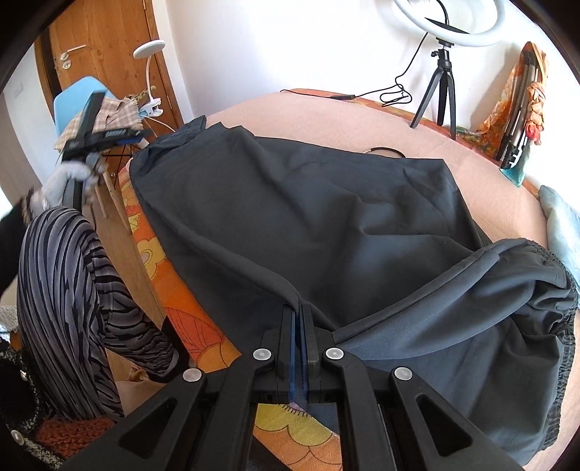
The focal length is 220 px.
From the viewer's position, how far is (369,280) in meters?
0.158

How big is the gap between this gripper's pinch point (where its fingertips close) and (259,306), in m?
0.038

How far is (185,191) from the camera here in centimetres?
26.2

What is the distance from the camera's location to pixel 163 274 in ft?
0.668

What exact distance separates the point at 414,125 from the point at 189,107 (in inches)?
64.89

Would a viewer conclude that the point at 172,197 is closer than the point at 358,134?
Yes

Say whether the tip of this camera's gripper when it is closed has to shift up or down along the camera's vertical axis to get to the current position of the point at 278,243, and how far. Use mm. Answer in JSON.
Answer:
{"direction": "up", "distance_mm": 44}

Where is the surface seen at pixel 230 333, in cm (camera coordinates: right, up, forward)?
(-4.8, -6.2, 15.8)

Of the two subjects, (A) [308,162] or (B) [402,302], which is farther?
(A) [308,162]

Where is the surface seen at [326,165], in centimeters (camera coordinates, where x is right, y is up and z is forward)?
(4.3, 10.9, 26.4)

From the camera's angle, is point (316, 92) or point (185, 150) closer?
point (185, 150)

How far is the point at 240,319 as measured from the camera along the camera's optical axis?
0.521 feet

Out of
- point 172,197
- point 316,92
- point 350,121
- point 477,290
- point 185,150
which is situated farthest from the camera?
point 316,92

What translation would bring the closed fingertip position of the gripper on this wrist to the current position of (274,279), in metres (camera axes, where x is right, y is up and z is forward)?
(-0.012, 0.020, 0.001)

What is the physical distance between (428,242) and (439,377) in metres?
0.114

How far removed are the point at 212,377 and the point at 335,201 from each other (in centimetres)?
19.2

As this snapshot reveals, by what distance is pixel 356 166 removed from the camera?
10.17 inches

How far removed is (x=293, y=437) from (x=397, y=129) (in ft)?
1.603

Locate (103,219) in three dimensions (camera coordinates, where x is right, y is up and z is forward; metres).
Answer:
(-1.071, 0.185, 0.914)

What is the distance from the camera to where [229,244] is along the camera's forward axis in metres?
0.204

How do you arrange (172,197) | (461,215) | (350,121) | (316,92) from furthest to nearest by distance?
1. (316,92)
2. (350,121)
3. (172,197)
4. (461,215)

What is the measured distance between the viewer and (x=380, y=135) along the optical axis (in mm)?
342

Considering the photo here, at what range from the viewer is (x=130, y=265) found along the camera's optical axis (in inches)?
28.62

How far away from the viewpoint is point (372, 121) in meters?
0.380

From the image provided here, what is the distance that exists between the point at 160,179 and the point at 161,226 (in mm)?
112

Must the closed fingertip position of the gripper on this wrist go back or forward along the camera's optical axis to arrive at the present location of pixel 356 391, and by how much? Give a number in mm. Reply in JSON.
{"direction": "back", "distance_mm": 73}

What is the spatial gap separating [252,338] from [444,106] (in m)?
0.568
